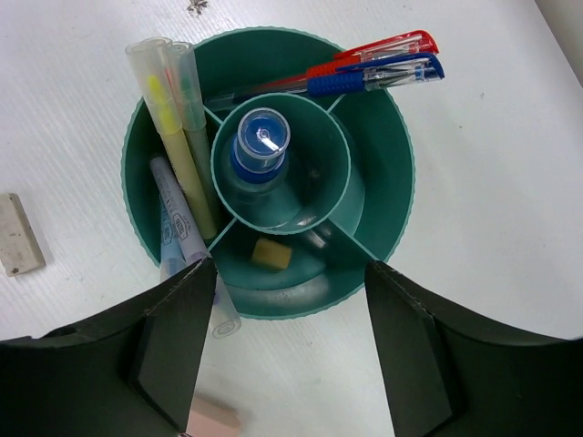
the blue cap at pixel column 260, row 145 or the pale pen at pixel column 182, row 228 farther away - The pale pen.
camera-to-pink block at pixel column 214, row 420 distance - 24.3 cm.
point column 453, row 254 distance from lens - 29.4 cm.
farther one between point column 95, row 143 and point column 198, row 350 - Point column 95, row 143.
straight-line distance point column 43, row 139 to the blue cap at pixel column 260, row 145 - 19.9 cm.
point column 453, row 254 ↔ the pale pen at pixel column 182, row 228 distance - 22.3 cm.
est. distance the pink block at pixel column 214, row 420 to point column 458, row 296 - 21.1 cm.
